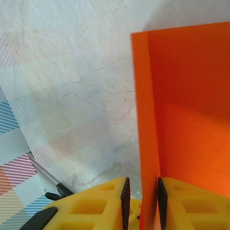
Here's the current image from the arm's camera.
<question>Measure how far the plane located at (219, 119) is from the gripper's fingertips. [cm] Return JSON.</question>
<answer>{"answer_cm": 5.5}</answer>
